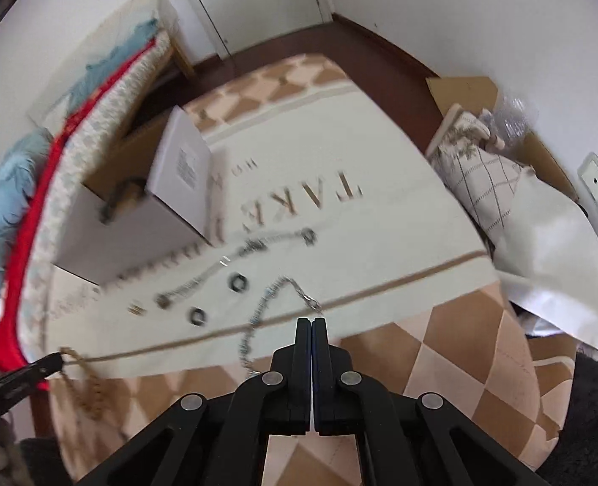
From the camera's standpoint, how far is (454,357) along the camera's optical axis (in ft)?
0.407

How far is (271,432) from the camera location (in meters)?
0.060

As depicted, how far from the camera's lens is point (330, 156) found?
21.8cm

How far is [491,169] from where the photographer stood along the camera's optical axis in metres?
0.418

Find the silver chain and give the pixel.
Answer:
(257, 318)

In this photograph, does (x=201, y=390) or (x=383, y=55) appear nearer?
(x=201, y=390)

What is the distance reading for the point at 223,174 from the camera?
0.815 ft

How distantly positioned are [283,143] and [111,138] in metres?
0.752

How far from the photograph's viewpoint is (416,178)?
0.186 meters

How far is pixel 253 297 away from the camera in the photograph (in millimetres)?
180

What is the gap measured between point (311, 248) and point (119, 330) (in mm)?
210

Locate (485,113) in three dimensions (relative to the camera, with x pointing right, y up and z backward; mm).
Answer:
(473, 346, -483)

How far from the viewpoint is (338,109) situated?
24.7 cm

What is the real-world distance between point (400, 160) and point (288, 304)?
0.145 metres

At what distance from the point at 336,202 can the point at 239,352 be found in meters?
0.130

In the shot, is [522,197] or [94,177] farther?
[522,197]

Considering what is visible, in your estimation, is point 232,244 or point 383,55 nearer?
point 232,244

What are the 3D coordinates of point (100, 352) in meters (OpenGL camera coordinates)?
(-0.218, -0.113, -0.204)
